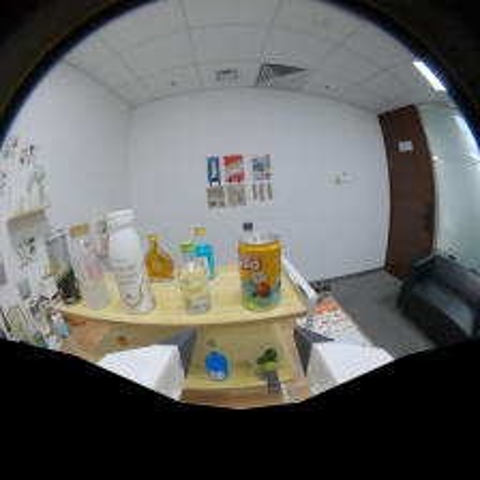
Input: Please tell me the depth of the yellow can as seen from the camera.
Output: 21.9 cm
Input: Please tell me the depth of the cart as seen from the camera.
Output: 22.8 cm
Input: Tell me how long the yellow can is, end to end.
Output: 9.9 cm
